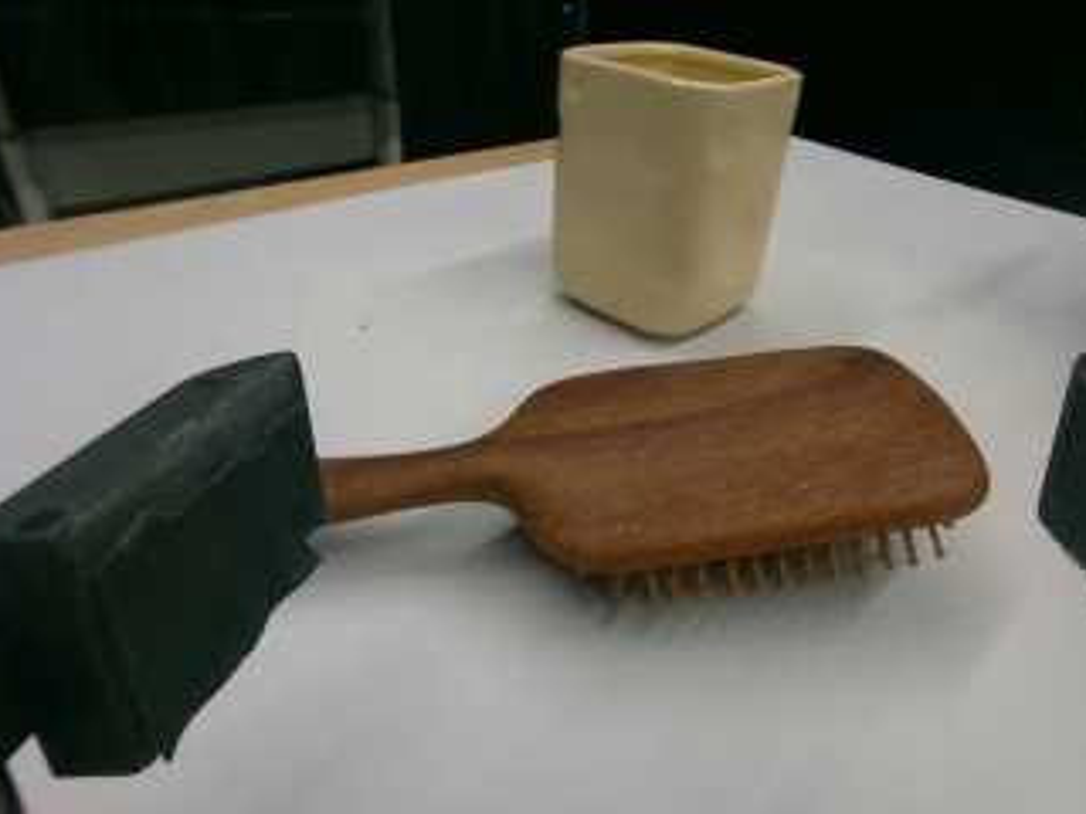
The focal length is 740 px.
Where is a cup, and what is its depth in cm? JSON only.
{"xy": [670, 184], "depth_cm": 28.8}
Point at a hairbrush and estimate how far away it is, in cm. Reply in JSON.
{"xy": [694, 449], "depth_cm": 19.5}
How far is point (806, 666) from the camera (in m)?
0.189
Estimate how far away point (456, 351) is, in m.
0.308
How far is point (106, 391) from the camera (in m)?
0.258
